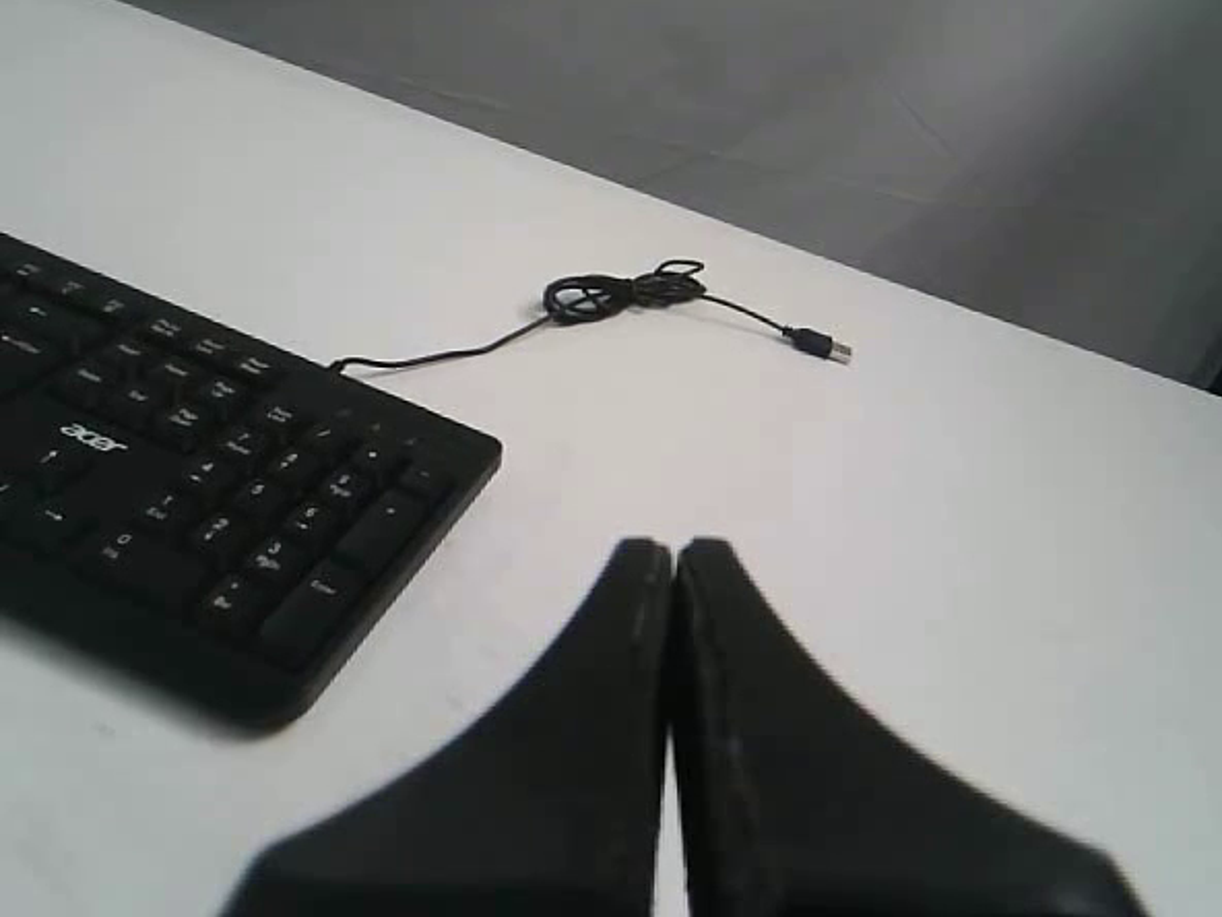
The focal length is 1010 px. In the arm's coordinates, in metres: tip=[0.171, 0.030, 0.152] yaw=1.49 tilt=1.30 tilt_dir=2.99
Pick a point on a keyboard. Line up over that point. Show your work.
Keyboard: at (221, 504)
Going straight down, the gripper lands: below the picture
Gap right in the picture ≈ -0.102 m
Gap up in the picture ≈ 0.165 m
Picture right, in the arm's axes = (cos(yaw), sin(yaw)) = (cos(1.49), sin(1.49)) = (0.081, 0.997)
Picture up, in the arm's axes = (-sin(yaw), cos(yaw)) = (-0.997, 0.081)
Move = gap right × picture right + gap up × picture up = -0.102 × (0.081, 0.997) + 0.165 × (-0.997, 0.081) = (-0.173, -0.088) m
Target = tip + move = (0.171, 0.030) + (-0.173, -0.088) = (-0.002, -0.058) m
Length of the move = √((-0.173)² + (-0.088)²) = 0.194 m
Lined up to begin with (within 0.02 m)? 0.194 ≥ 0.02, so no
